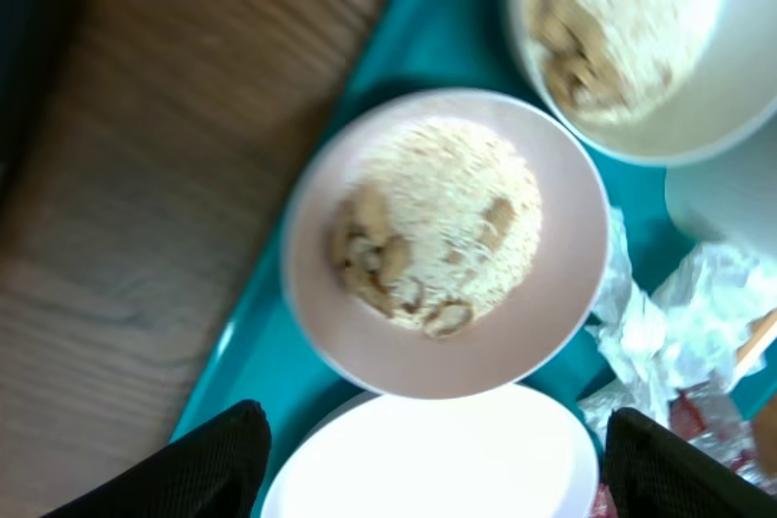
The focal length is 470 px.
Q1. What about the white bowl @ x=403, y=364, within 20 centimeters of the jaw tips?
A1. Yes.

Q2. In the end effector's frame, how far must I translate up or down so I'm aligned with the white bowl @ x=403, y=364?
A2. Down by 5.7 centimeters.

